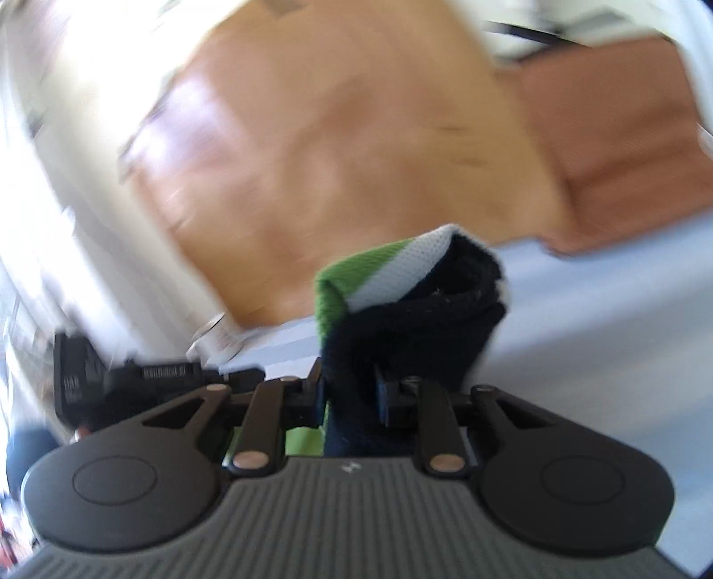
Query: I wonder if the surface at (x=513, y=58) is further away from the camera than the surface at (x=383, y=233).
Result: No.
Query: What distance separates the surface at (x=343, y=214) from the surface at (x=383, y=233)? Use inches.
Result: 2.9 inches.
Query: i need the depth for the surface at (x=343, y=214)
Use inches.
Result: 21.2 inches.
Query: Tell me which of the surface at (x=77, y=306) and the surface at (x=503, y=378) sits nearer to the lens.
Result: The surface at (x=503, y=378).
